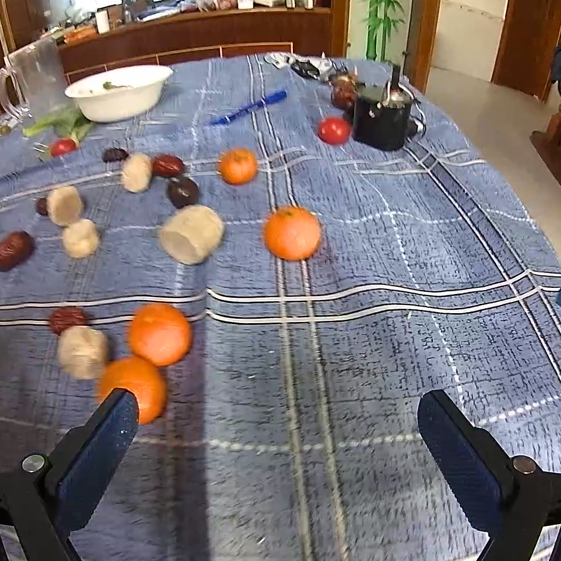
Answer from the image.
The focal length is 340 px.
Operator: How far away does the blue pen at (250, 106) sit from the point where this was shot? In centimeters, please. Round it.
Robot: Approximately 37 cm.
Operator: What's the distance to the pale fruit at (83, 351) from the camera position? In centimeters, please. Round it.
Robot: Approximately 15 cm.
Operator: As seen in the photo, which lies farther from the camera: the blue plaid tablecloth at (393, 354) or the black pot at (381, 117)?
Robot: The black pot.
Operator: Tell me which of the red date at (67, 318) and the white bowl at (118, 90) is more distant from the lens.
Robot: The white bowl.
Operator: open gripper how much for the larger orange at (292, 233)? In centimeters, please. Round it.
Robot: Approximately 4 cm.
